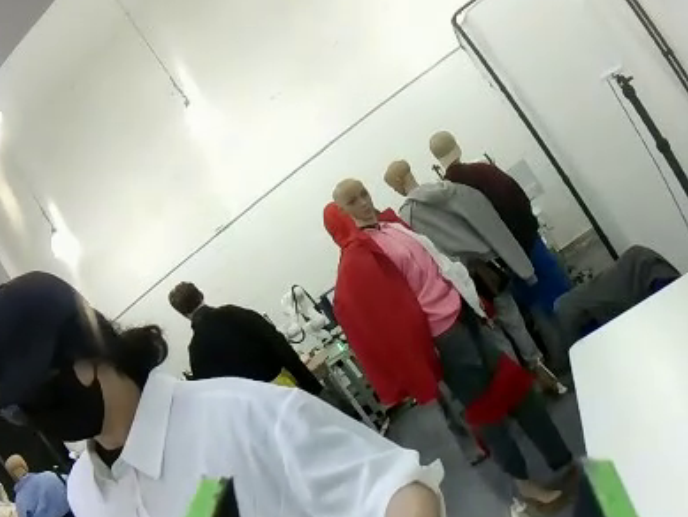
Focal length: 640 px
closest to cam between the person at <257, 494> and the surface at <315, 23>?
person at <257, 494>
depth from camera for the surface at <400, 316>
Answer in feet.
8
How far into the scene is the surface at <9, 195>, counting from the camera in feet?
21
